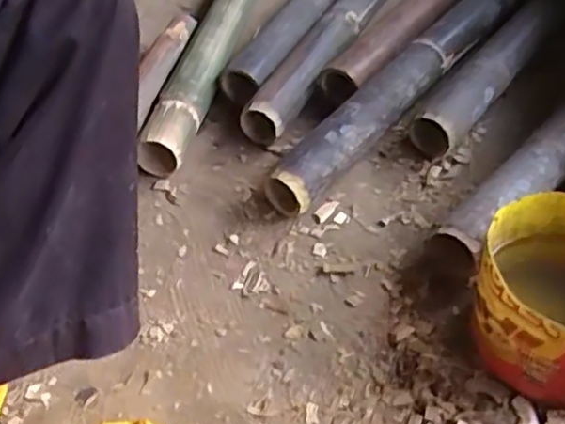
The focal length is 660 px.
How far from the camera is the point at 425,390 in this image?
54.5cm

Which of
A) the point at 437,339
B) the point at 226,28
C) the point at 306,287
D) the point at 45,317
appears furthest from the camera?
the point at 226,28

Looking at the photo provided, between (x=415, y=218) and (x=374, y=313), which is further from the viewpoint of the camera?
(x=415, y=218)

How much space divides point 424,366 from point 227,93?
1.488 ft

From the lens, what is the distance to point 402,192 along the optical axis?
718mm

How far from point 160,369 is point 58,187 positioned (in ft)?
0.794

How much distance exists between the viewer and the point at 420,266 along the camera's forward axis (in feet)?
2.094

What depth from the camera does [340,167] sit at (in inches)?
28.21

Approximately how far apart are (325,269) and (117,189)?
273mm

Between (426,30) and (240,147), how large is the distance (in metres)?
0.276

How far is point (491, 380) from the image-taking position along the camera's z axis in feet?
1.802

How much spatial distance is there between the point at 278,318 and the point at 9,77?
1.136 ft

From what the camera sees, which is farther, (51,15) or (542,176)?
(542,176)

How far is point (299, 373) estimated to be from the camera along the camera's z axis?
0.576m

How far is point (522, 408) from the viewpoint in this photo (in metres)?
0.527

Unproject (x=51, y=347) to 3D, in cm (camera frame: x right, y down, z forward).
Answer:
(-15.7, 9.2, 44.5)

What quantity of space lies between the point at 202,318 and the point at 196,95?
1.012 ft

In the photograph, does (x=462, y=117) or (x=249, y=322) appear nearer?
(x=249, y=322)

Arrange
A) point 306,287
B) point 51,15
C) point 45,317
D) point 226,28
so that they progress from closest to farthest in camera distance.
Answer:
point 51,15, point 45,317, point 306,287, point 226,28

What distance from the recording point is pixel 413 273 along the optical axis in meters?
0.639

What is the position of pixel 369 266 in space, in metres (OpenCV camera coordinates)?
(0.086, 0.054, 0.648)

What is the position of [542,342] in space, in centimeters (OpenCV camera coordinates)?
(19.3, 9.7, 48.8)

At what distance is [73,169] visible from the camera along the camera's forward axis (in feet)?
1.327
